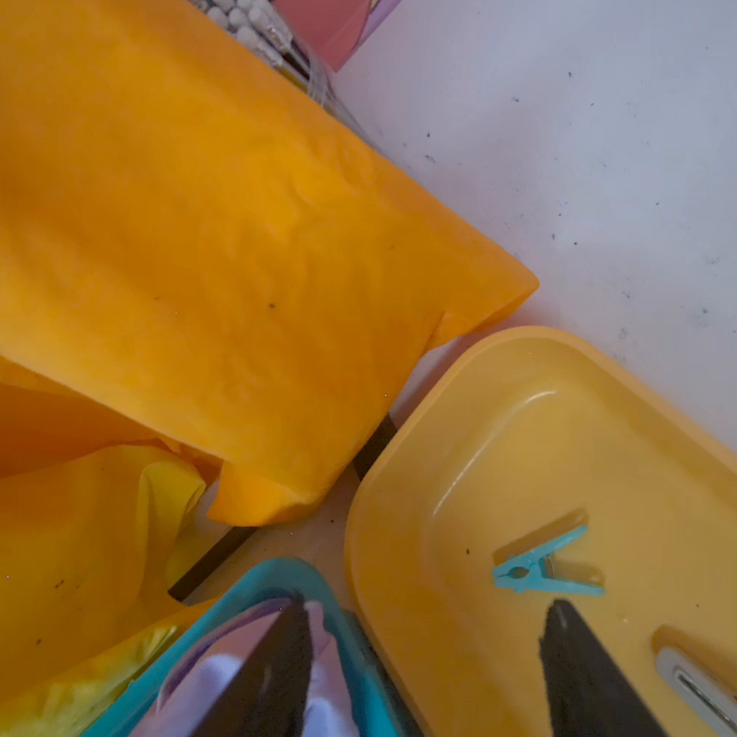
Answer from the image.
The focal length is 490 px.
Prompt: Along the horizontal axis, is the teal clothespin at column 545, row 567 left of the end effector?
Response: no

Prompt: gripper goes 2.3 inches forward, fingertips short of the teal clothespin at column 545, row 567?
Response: yes

